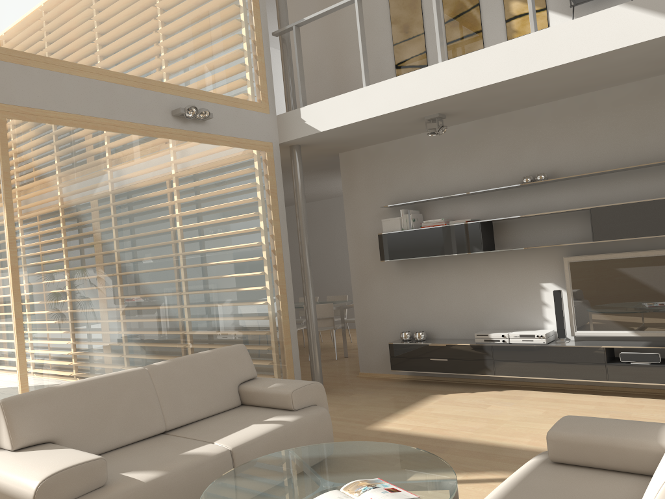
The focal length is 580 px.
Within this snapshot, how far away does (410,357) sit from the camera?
614 cm

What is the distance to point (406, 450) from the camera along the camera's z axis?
3.06m

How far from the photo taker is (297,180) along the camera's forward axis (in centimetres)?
622

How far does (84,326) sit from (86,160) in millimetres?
1253

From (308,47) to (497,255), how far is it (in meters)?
3.53

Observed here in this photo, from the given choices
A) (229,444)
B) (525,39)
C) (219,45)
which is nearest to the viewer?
(229,444)

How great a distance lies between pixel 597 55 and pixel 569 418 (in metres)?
2.75

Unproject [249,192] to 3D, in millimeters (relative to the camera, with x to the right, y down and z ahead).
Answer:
(-820, -563, 5703)

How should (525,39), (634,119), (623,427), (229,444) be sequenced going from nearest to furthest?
(623,427) < (229,444) < (525,39) < (634,119)

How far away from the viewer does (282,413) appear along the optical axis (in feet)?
12.7

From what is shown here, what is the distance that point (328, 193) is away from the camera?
11.0 meters

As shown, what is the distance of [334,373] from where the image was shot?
722 centimetres

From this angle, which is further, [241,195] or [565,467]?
[241,195]

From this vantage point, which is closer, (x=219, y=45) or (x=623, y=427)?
(x=623, y=427)

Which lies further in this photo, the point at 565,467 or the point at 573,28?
the point at 573,28

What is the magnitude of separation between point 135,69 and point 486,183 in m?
3.47

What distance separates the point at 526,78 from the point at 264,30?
9.45ft

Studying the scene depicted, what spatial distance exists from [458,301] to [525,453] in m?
2.38

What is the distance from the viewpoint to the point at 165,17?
509 cm

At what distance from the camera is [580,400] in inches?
197

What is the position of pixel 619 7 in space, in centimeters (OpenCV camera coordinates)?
(201, -169, 403)

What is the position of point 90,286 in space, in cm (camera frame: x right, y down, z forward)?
(-182, 28, 433)

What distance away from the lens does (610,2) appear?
506cm
